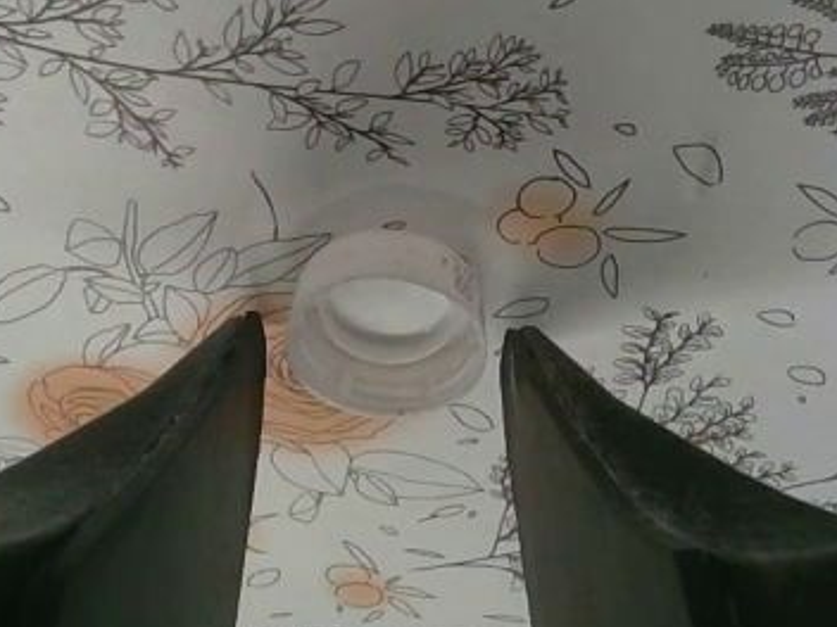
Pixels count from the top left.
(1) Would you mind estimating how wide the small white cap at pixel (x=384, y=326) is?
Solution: Maybe 30 millimetres.
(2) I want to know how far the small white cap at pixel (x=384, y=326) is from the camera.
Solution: I'd say 150 millimetres.
